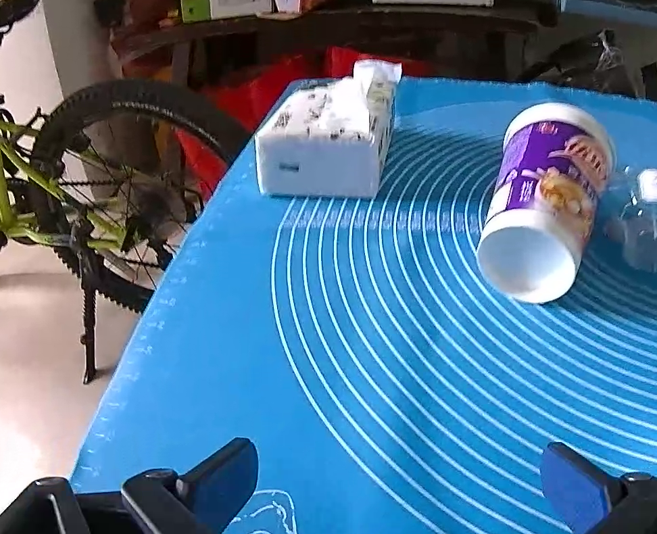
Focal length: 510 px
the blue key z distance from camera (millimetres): Not in this picture.
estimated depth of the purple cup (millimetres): 236
